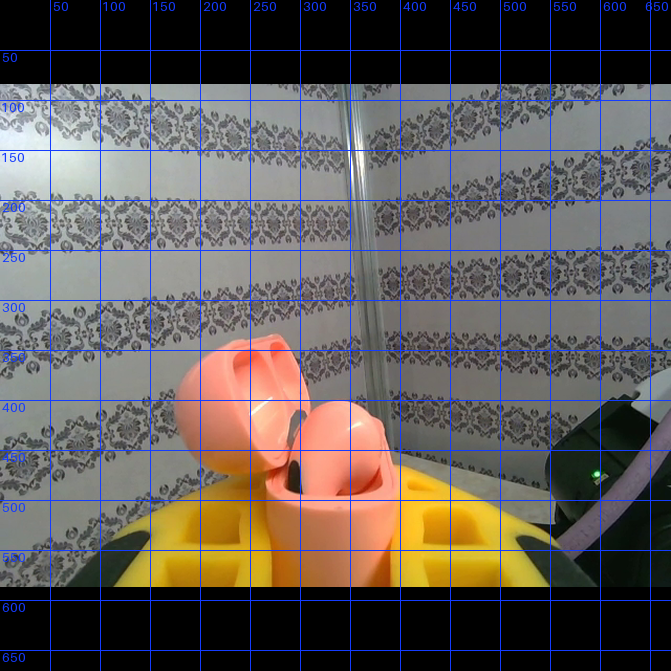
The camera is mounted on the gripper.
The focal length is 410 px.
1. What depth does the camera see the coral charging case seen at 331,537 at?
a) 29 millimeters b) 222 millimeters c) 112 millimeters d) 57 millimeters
d) 57 millimeters
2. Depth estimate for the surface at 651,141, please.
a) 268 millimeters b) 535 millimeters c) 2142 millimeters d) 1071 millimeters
b) 535 millimeters
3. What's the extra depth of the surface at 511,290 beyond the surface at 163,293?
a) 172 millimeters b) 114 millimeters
b) 114 millimeters
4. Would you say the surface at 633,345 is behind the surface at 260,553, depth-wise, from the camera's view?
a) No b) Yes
b) Yes
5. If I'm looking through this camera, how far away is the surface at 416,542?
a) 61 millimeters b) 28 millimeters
a) 61 millimeters
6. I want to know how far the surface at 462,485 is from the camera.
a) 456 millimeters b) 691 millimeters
b) 691 millimeters
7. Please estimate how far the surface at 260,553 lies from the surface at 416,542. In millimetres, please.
23 millimeters.
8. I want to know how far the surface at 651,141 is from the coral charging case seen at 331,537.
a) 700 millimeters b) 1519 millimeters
a) 700 millimeters
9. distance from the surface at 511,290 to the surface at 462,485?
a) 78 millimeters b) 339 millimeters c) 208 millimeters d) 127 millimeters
b) 339 millimeters
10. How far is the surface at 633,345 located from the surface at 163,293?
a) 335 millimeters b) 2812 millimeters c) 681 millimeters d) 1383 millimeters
c) 681 millimeters
